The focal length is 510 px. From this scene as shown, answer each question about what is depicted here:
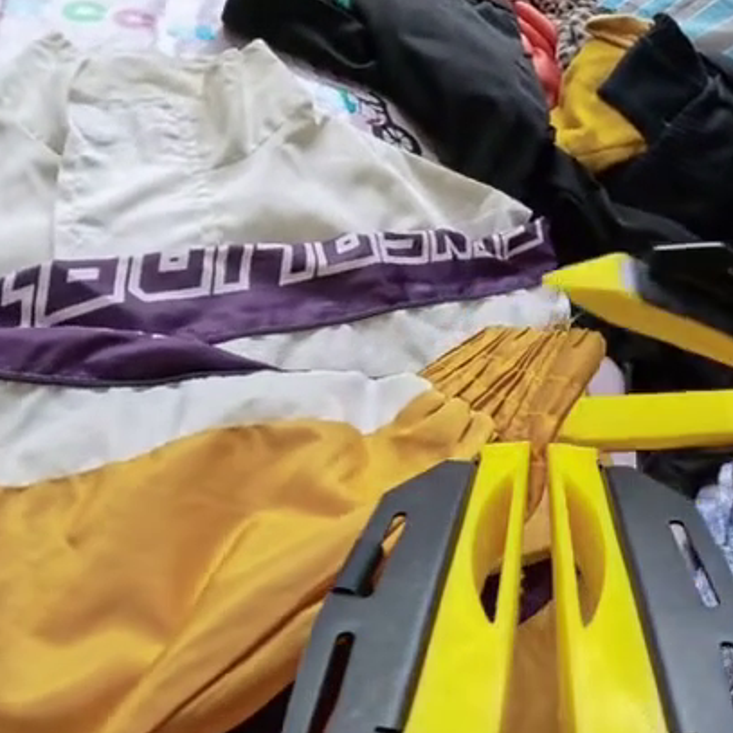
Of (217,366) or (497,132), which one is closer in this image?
(217,366)

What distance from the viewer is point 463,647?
6.8 centimetres

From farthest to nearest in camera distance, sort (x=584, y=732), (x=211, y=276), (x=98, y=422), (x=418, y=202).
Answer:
(x=418, y=202) > (x=211, y=276) > (x=98, y=422) > (x=584, y=732)

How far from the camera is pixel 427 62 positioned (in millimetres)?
526

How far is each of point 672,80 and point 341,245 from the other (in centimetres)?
56.7

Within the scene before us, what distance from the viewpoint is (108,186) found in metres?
0.322

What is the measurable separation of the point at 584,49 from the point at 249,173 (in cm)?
57.3

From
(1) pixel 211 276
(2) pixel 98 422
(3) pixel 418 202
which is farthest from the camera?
(3) pixel 418 202

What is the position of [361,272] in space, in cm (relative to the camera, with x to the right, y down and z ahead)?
(-0.5, -6.8, 37.6)

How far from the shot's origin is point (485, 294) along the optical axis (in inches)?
17.23

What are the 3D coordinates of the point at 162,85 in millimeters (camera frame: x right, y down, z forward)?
(-185, -238, 399)

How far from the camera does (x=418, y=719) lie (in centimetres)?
5.9

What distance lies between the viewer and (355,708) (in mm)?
62

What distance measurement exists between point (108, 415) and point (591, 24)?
799 mm

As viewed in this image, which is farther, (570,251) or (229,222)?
(570,251)

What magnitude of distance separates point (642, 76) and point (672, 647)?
76.2 centimetres

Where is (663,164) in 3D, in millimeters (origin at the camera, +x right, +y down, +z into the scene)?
(369, -286, 571)

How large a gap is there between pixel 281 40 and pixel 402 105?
15.5 centimetres

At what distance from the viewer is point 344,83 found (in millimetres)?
544

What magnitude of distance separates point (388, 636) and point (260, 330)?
0.878 ft

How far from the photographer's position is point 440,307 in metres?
0.404

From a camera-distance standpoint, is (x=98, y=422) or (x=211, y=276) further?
(x=211, y=276)

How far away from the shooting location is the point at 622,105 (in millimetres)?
584
